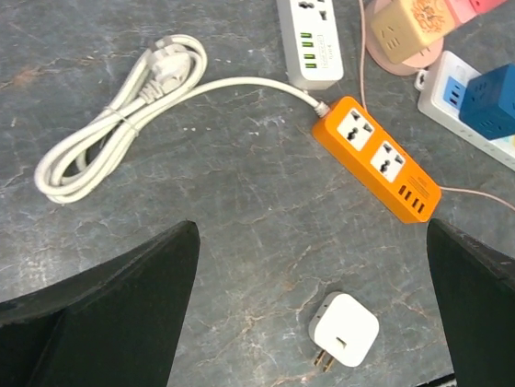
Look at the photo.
For horizontal centring in the image, the orange socket strip has to move to the left.
To avoid the white plug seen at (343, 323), the gripper should sidestep left.
Looking at the image, the orange socket strip is positioned relative to the white plug in this vertical direction: up.
